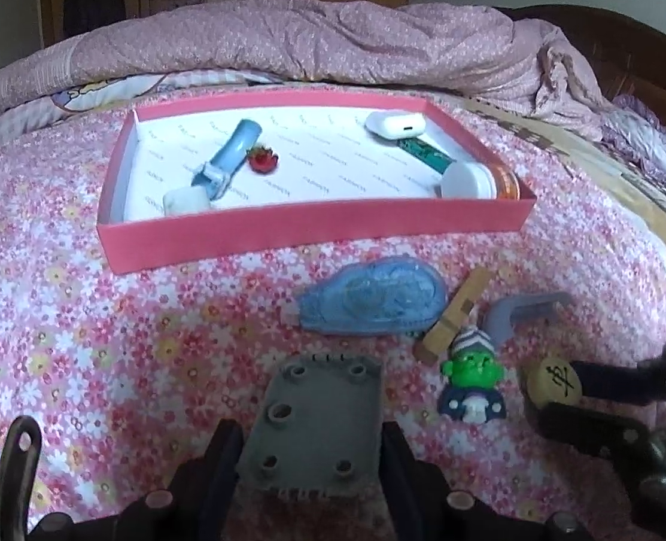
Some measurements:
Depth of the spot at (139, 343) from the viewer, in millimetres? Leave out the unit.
147
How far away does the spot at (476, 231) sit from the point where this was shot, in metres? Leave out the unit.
0.243
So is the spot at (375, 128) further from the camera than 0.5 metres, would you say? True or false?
False.
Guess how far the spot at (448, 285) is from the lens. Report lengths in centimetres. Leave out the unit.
20.3
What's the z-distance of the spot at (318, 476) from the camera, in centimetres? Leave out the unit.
9.7
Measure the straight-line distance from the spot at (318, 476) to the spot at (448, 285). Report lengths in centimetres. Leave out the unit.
13.9
